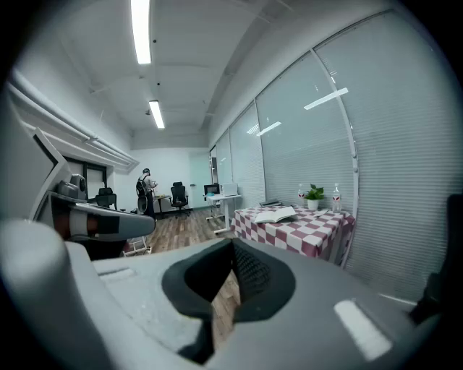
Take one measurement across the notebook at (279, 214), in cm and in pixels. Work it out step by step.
Real span ≈ 29.2 cm
Edges: (254, 220), (295, 212)
Span in pixels = √((295 - 254)² + (220 - 212)²) = 42 px
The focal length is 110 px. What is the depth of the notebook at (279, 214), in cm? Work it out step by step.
Distance from the camera = focal length × real span / span in pixels = 110 × 29.2 / 42 = 76.5 cm
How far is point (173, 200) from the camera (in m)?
3.525
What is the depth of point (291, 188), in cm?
116.4
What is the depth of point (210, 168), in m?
4.326
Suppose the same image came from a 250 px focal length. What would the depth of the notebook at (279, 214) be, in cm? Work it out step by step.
Distance from the camera = focal length × real span / span in pixels = 250 × 29.2 / 42 = 173.8 cm
